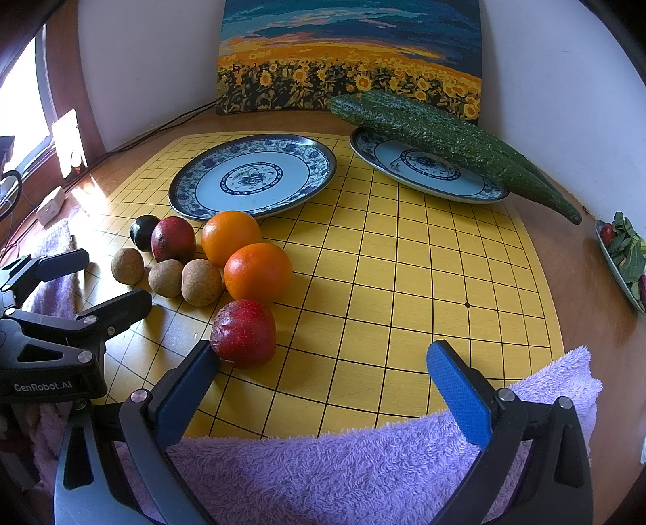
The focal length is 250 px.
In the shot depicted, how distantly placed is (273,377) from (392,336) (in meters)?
0.06

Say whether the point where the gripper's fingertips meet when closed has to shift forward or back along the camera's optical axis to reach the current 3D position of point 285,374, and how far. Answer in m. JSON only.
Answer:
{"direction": "back", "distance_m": 0.022}

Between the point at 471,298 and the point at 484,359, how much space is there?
0.04 m

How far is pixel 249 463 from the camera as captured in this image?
0.07 meters

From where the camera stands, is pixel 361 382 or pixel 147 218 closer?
pixel 361 382

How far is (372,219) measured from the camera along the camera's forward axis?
0.17 m

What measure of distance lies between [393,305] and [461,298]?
0.149 ft

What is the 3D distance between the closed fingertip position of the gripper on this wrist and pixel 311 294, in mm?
26

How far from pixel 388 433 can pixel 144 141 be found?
0.56 m

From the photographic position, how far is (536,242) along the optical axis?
0.17 meters

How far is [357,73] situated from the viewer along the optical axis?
1.040 feet

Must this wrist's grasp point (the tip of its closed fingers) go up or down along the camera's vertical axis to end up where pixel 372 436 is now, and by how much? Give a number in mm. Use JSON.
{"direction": "down", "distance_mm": 29}

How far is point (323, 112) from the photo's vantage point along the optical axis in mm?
360

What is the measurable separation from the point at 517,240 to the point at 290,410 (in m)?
0.21

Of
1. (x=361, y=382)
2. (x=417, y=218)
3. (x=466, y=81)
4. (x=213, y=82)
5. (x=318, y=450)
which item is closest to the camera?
(x=318, y=450)

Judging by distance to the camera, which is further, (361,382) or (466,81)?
(466,81)

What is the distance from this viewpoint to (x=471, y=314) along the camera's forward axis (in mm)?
126

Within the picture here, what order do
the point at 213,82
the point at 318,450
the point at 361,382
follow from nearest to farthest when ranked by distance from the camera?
1. the point at 318,450
2. the point at 361,382
3. the point at 213,82

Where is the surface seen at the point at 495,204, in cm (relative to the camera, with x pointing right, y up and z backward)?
(17.2, 6.7, -19.9)

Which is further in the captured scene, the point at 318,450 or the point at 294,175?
the point at 294,175

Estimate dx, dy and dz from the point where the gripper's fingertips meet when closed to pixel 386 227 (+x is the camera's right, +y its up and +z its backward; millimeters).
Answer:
(43, 67, -39)

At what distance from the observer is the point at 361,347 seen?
0.12 metres

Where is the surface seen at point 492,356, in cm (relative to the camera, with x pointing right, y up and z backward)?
(9.4, -4.7, -10.9)

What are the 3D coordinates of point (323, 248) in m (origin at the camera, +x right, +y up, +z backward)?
(0.000, 0.015, -0.156)

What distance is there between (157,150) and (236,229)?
1.068ft

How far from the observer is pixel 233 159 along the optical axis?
225 millimetres

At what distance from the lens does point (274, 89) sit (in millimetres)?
346
